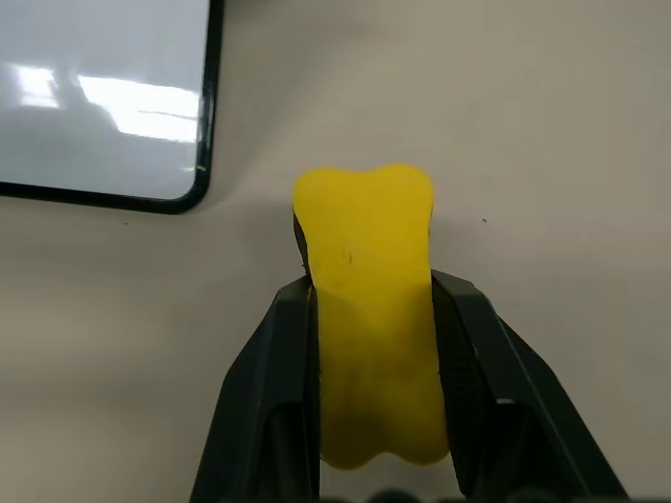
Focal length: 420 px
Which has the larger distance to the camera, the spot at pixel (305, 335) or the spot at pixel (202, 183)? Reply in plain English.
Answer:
Checking the spot at pixel (305, 335) against the spot at pixel (202, 183), the farther from the camera turns out to be the spot at pixel (202, 183).
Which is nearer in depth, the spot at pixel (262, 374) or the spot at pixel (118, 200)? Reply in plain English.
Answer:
Weighing the spot at pixel (262, 374) against the spot at pixel (118, 200) for camera distance, the nearer is the spot at pixel (262, 374).
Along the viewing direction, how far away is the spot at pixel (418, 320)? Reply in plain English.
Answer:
Along the camera's viewing axis, the spot at pixel (418, 320) is 9cm out.
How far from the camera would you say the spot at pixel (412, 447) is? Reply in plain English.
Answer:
The picture puts the spot at pixel (412, 447) at a depth of 8cm.
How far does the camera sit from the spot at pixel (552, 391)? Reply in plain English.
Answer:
From the viewpoint of this photo, the spot at pixel (552, 391) is 6cm away.
